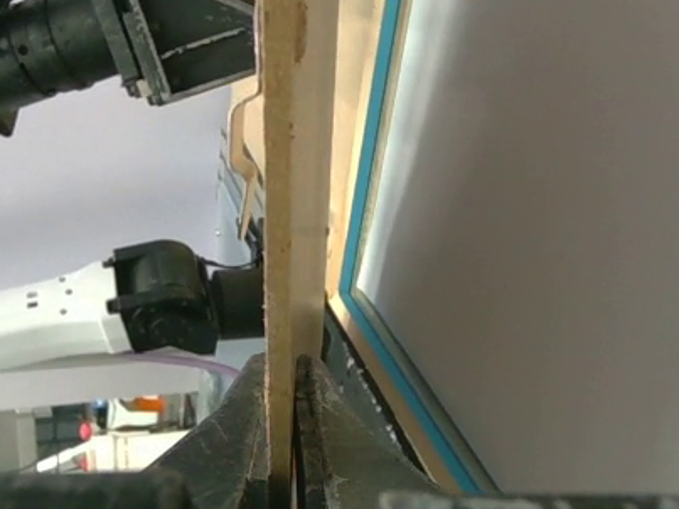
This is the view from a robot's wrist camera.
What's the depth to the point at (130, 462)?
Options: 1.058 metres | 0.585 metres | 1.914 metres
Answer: 1.058 metres
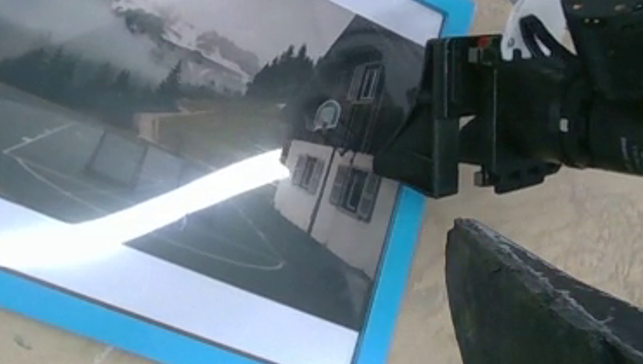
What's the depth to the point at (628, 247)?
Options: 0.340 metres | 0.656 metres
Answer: 0.656 metres
